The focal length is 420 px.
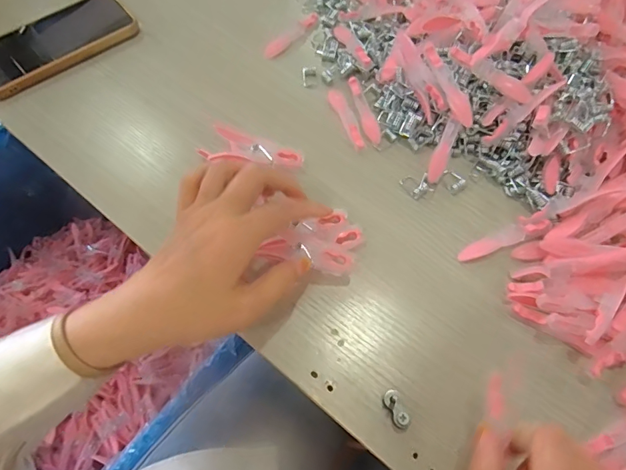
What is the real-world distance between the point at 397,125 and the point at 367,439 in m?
0.259

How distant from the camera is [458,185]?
35.5 centimetres

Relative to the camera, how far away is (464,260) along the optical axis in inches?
12.89

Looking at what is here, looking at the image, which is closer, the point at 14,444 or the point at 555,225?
the point at 14,444

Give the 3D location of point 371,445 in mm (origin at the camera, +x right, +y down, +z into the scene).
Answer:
(39, 138, 275)

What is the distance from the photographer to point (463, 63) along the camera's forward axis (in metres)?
0.356

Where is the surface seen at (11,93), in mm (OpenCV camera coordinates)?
(-285, -135, 413)

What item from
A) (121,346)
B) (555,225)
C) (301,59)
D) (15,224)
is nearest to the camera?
(121,346)

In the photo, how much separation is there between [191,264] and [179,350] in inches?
22.46

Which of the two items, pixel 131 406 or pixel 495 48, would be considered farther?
pixel 131 406

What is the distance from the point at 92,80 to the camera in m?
0.444

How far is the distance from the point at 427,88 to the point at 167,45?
0.298 metres

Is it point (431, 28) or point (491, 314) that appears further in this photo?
point (431, 28)

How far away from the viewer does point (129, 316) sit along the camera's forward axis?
0.247m

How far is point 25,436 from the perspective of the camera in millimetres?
282

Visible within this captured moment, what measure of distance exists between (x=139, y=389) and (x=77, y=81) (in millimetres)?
538

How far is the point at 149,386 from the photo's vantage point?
0.763 metres

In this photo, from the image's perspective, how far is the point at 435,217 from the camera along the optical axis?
0.350m

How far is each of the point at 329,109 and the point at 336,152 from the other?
0.052m

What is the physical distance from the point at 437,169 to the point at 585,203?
11.8cm

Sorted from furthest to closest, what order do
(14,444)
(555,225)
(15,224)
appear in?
1. (15,224)
2. (555,225)
3. (14,444)

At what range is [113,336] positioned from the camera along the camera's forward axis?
9.82 inches

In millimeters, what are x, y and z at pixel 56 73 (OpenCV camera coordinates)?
(-252, -159, 427)
